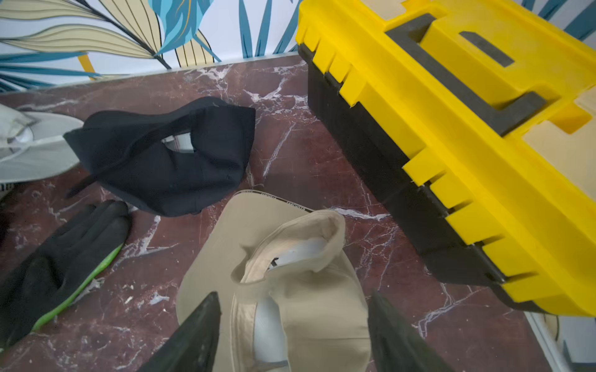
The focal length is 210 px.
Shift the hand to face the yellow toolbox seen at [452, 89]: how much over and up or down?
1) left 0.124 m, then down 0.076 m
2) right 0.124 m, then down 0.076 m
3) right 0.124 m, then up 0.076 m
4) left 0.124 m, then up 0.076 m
3) right 0.124 m, then up 0.076 m
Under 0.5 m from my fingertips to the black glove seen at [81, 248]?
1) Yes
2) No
1) Yes
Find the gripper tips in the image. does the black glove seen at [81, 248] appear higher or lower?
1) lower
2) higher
2) higher
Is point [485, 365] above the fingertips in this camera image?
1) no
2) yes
1) no
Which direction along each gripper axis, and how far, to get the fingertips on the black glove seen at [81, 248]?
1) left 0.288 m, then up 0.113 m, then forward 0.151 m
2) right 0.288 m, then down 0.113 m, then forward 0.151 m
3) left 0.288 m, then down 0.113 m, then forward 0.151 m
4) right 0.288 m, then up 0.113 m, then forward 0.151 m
3) left 0.288 m, then down 0.113 m, then forward 0.151 m
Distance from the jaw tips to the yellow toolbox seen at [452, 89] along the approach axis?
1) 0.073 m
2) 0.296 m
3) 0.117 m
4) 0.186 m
3) 0.117 m
